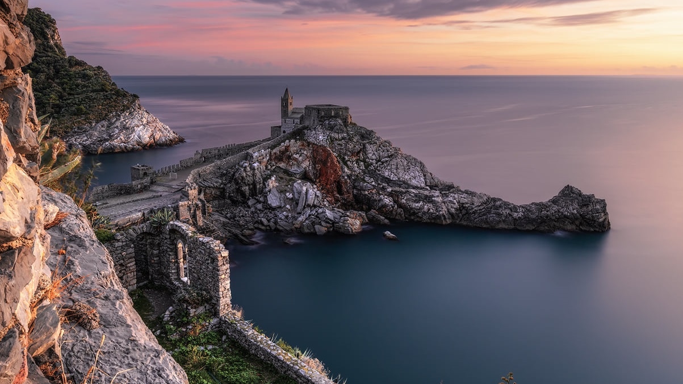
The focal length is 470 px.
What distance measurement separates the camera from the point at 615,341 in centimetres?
2712

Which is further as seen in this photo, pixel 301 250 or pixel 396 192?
pixel 396 192

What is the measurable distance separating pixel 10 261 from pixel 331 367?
68.3ft

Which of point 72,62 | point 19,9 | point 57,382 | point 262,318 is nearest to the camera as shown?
point 19,9

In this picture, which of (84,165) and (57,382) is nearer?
(57,382)

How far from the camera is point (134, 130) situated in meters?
61.9

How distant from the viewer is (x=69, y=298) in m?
5.59

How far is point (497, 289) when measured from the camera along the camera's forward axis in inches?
1233

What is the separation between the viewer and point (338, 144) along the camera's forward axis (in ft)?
141

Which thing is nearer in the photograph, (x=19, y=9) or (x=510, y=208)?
(x=19, y=9)

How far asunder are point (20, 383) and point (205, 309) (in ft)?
38.5

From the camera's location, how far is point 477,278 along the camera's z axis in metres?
32.5

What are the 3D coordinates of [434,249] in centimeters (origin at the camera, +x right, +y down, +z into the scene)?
(668, 427, 3609)

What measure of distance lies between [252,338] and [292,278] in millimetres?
16704

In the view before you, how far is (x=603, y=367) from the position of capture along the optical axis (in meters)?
24.7

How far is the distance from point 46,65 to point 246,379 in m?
68.6

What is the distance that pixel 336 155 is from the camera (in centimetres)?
4206

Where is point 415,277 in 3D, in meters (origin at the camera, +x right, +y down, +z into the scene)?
(4.72, 5.63, 31.88)

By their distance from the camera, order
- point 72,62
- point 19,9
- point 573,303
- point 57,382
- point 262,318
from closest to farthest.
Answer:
point 19,9 → point 57,382 → point 262,318 → point 573,303 → point 72,62

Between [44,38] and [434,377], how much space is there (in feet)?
241

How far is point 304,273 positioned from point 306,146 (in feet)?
44.3

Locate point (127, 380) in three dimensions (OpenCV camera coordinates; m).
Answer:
(-2.41, 2.11, 5.05)

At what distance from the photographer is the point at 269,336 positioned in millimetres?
23912
